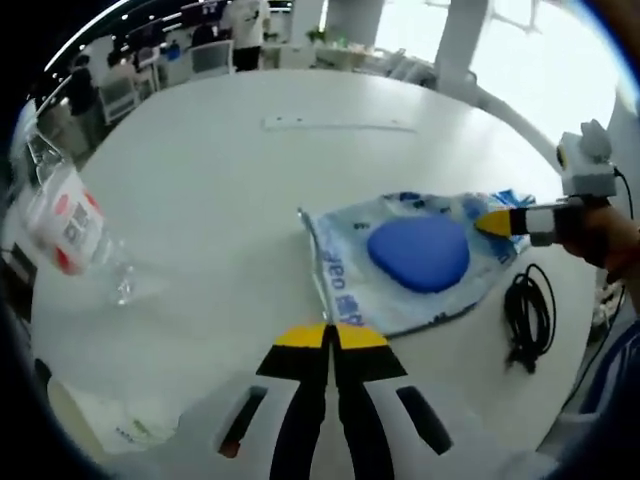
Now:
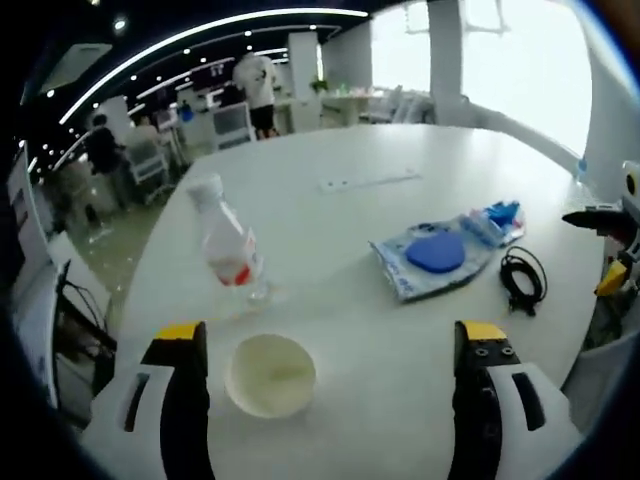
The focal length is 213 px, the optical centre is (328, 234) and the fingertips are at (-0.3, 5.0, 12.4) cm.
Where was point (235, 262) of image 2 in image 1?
[42, 237]
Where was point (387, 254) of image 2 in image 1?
[330, 240]
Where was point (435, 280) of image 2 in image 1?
[411, 306]
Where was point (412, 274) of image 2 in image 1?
[370, 288]
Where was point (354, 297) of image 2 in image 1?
[260, 307]
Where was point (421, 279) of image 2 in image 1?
[385, 302]
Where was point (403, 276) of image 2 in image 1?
[351, 291]
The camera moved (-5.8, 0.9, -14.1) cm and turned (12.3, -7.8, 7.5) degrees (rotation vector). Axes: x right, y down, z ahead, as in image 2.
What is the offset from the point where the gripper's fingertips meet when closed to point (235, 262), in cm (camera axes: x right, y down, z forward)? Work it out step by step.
Match in image 1: (42, 237)
Lens distortion: too large to triangulate
Depth by eye ≈ 18.9 cm
Right of the camera ≈ -8.9 cm
Down from the camera ≈ 2.7 cm
Offset = (right, down, depth) - fingertips = (-8.9, 2.7, 18.9) - (-0.3, 5.0, 12.4) = (-8.6, -2.3, 6.5) cm
Would closing now pinch that exact spot? no
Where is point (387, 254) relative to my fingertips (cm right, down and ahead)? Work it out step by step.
Match in image 1: (330, 240)
Lens distortion: small
Without the rotation = (330, 240) rotated by (-12.3, 7.8, -7.5) degrees = (364, 285)
Parallax in y = 285 - 254 = 31 px
Pixels from centre = 285 - 234 = 51 px
Depth = (focal length × move down - pixels from centre × move ahead) / parallax = (213 × 0.9 - 51 × (-14.1)) / 31 = (191.7 - (-719.1)) / 31 = 910.8 / 31 = 29.4 cm
Right of the camera ≈ 8.5 cm
Down from the camera ≈ 2.9 cm
Offset = (right, down, depth) - fingertips = (8.5, 2.9, 29.4) - (-0.3, 5.0, 12.4) = (8.8, -2.1, 17.0) cm
Would closing now pinch that exact spot? no
